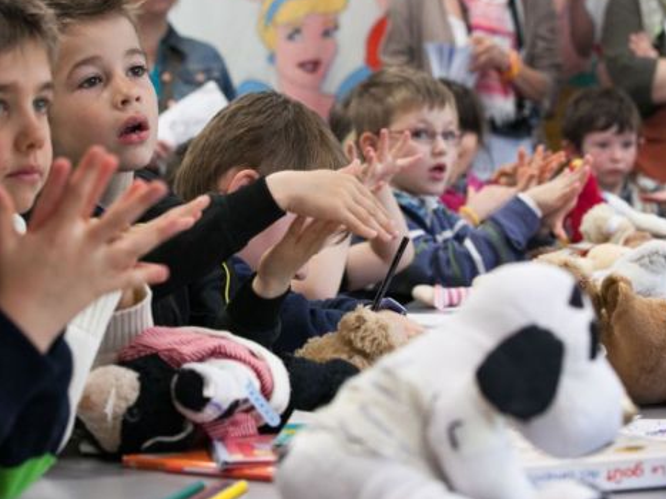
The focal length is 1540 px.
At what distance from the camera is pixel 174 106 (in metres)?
3.89

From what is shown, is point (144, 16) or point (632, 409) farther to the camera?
point (144, 16)

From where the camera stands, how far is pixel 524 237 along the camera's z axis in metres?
2.81

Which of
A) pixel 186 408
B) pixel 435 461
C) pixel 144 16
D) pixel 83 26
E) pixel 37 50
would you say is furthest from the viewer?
pixel 144 16

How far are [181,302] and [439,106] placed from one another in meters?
1.41

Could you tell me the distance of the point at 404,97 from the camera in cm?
309

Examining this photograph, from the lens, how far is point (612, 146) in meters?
4.18

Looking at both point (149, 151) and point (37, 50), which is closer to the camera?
point (37, 50)

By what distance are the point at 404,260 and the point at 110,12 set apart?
855 millimetres

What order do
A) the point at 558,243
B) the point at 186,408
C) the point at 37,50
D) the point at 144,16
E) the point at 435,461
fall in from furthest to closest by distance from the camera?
the point at 144,16, the point at 558,243, the point at 37,50, the point at 186,408, the point at 435,461

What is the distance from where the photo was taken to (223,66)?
4.36 metres

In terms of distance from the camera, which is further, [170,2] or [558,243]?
[170,2]

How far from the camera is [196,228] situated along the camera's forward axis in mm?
1599

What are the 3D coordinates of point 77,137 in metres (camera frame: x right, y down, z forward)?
(-0.31, -0.13, 1.83)

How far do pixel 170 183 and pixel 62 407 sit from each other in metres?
1.82

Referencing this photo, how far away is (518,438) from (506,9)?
3.87m

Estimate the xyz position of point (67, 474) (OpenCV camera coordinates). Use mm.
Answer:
(-214, 181, 1238)

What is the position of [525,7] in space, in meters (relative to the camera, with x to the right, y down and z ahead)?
(0.64, -0.81, 5.17)

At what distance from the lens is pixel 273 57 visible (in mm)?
5423

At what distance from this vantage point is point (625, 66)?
486cm

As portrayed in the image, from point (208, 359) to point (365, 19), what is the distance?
423cm

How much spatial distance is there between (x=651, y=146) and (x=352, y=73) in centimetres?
111

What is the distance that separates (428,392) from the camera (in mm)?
908
